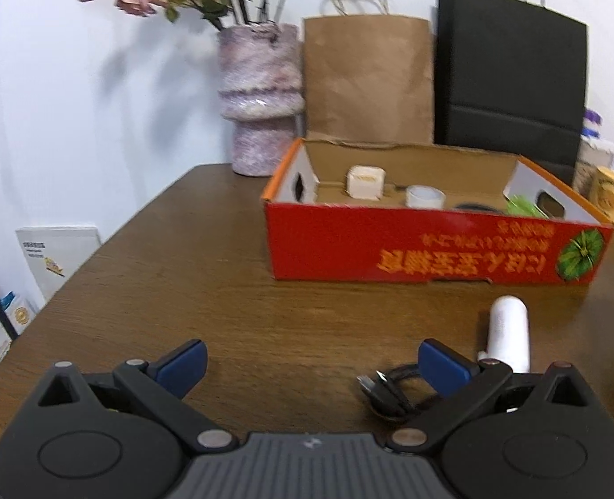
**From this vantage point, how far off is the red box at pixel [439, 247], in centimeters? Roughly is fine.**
24 centimeters

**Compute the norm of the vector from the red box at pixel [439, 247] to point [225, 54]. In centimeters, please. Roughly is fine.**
40 centimeters

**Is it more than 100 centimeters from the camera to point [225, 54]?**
No

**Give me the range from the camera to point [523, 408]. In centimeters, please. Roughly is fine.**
6 centimeters

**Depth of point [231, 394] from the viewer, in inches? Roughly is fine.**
7 inches

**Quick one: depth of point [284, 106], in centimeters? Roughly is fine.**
45 centimeters

